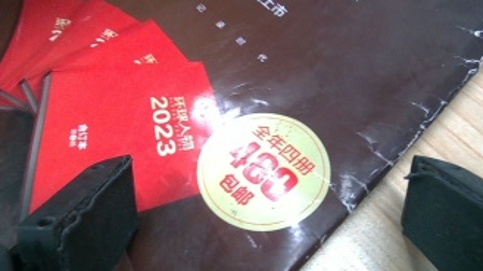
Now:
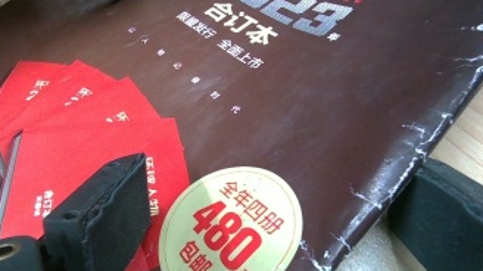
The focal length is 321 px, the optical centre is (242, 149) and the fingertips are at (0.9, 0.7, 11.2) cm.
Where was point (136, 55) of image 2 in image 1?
out of view
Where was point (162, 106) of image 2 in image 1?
[189, 50]
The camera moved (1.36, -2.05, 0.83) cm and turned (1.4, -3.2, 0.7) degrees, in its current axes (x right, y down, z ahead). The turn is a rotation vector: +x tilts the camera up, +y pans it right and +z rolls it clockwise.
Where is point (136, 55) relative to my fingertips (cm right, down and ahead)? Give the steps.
In image 1: out of view, so can't triangulate
Depth ≈ 13.8 cm
Right of the camera = (x - centre x) * depth / focal length = (136 - 242) * 13.8 / 321 = -4.6 cm
Down from the camera = (y - centre y) * depth / focal length = (55 - 149) * 13.8 / 321 = -4.0 cm
From the fingertips = (right, down, depth) - fingertips = (-4.6, -4.0, 13.8) - (0.9, 0.7, 11.2) = (-5.5, -4.7, 2.6) cm
Would closing now pinch that exact spot? no
